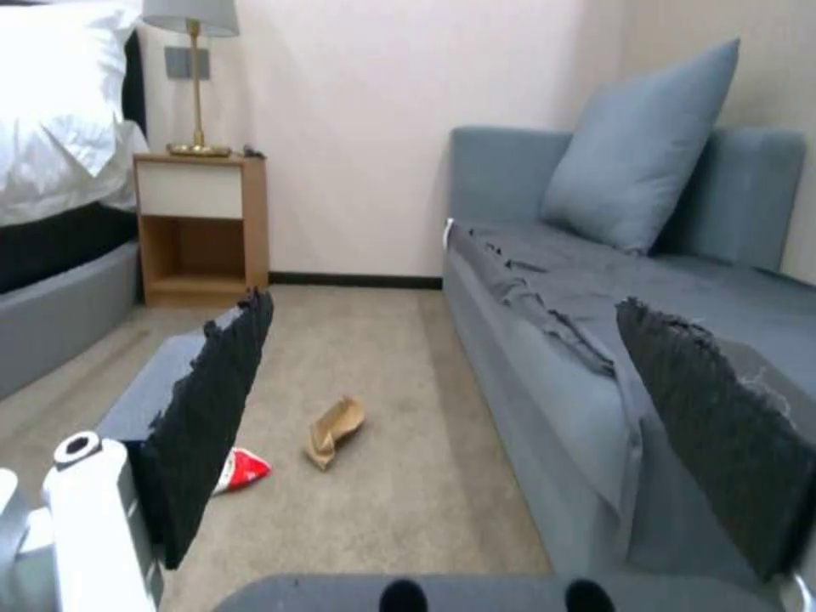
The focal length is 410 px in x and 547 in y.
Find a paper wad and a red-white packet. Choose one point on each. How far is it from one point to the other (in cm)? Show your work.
Paper wad: pixel (344, 417), depth ~ 96.5 cm
Red-white packet: pixel (245, 468), depth ~ 83.4 cm
Difference across the image ~ 18.8 cm
Depth difference = 96.5 - 83.4 = 13.1 cm
Distance = sqrt(difference across the image**2 + depth difference**2) = sqrt(18.8**2 + 13.1**2) = 22.9 cm
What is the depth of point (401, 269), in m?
1.98
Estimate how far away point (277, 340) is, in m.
1.42
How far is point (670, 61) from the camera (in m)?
1.56
